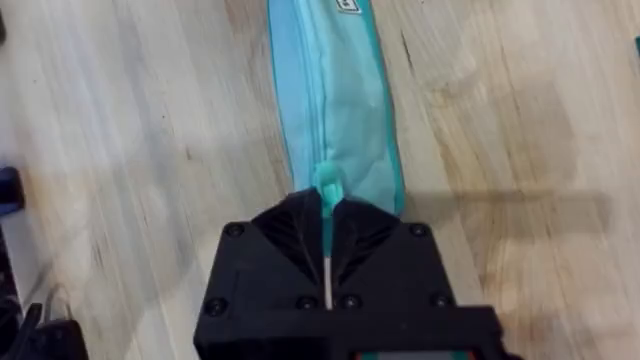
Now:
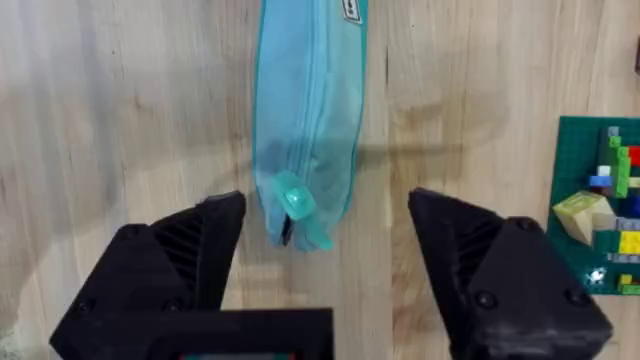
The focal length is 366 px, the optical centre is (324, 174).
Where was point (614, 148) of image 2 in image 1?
out of view
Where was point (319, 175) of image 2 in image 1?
[342, 164]
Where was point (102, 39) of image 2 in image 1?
[153, 109]
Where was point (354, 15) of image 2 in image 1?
[351, 6]
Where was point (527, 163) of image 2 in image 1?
[612, 104]
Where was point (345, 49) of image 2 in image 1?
[343, 36]
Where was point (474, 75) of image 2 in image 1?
[507, 27]
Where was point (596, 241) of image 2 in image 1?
out of view
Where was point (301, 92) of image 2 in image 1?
[303, 85]
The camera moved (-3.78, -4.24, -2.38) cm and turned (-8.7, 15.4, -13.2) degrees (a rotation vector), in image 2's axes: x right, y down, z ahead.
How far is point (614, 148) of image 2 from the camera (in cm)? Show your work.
Match in image 1: out of view, so can't triangulate
Depth by eye ≈ 29.2 cm
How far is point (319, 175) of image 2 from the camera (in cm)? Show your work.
Match in image 1: (342, 164)
Lens distortion: small
With the camera's turn undone = (342, 164) rotated by (8.7, -15.4, 13.2) degrees = (251, 100)
Parallax in y = 100 - 175 = -75 px
Pixels from centre = 100 - 174 = -74 px
Depth = (focal length · move down - pixels from centre · move ahead) / parallax = (366 · (-4.24) - (-74) · (-2.38)) / (-75) = (-1551.84 - 176.12) / (-75) = -1727.96 / (-75) = 23.0 cm
